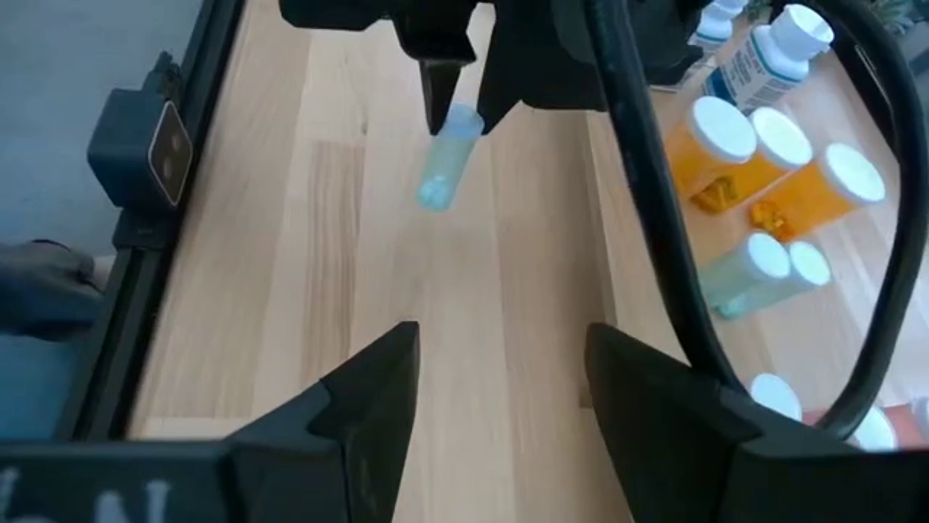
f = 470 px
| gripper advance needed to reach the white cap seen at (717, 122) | 19.1 cm |
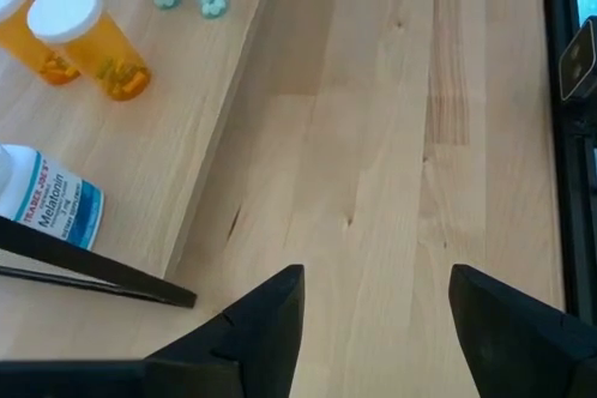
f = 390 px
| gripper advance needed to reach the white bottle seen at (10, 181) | 9.4 cm |
